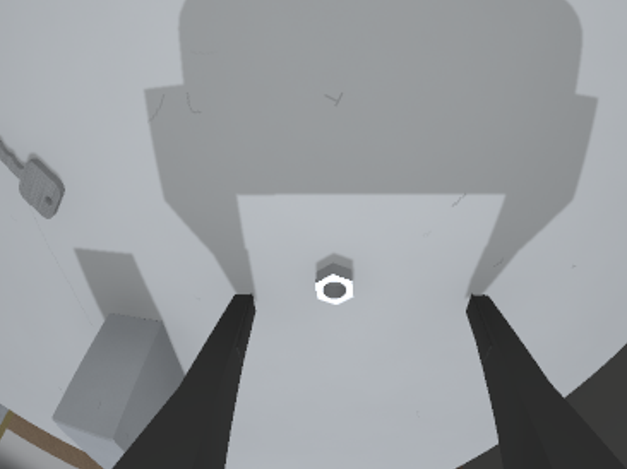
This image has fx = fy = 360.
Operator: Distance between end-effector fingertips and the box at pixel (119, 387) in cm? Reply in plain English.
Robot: I'd put it at 10.2 centimeters.
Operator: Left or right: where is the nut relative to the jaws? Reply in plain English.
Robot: Left.
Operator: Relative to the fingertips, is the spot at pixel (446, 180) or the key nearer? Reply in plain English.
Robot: The answer is the spot at pixel (446, 180).
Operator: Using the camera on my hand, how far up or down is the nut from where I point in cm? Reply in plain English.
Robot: Go 0.6 centimeters up.
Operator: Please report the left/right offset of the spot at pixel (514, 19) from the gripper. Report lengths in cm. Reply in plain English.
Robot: 4.1 centimeters to the right, more or less.
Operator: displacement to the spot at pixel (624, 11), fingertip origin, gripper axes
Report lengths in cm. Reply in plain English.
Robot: 8.5 centimeters to the right, 11.5 centimeters up and 0.6 centimeters forward to get there.
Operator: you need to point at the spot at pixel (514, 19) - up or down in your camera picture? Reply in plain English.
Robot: Up, in its own frame.
